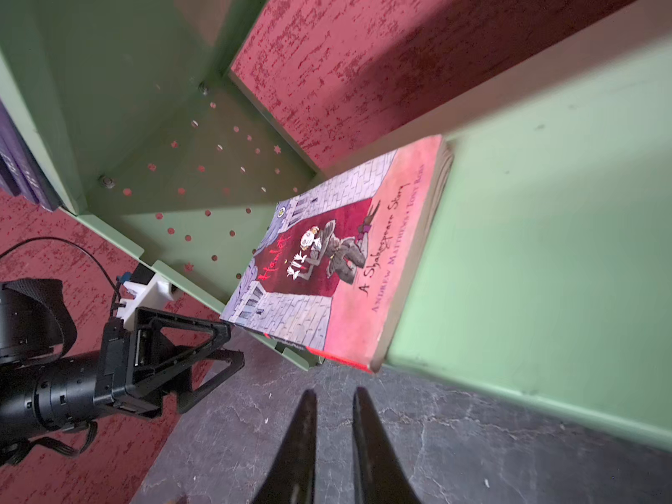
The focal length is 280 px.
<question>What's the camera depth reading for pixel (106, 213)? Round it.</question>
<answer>9 inches</answer>
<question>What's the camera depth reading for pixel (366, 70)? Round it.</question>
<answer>16 inches</answer>
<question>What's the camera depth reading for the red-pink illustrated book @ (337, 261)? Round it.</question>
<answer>7 inches</answer>
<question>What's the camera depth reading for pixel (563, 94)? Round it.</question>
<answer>5 inches</answer>
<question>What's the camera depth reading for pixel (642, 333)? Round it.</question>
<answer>3 inches</answer>
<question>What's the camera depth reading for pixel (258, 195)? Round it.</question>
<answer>12 inches</answer>
